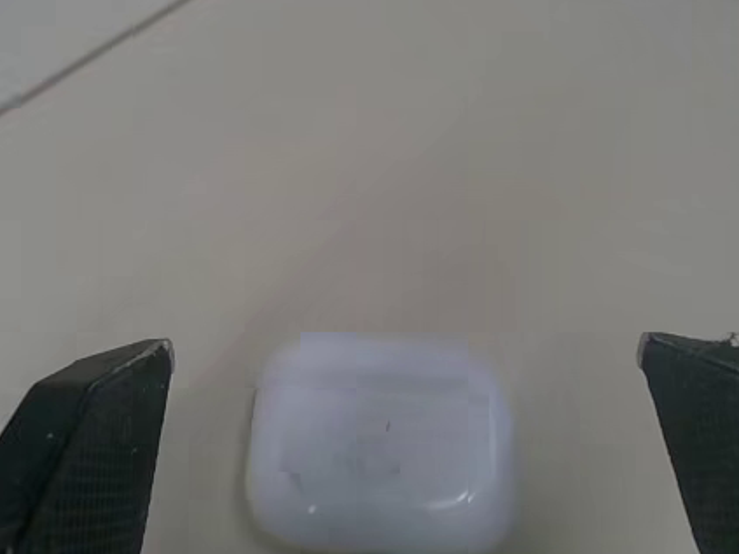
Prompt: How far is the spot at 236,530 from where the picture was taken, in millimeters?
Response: approximately 114 millimeters

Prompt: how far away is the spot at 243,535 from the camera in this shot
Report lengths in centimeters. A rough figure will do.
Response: approximately 11 centimeters

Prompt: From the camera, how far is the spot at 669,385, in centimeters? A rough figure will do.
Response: approximately 9 centimeters

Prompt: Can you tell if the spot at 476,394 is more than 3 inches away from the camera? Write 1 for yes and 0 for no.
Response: 1

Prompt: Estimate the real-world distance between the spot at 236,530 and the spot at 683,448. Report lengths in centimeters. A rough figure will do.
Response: approximately 7 centimeters

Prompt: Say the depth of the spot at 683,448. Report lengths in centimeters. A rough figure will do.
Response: approximately 9 centimeters

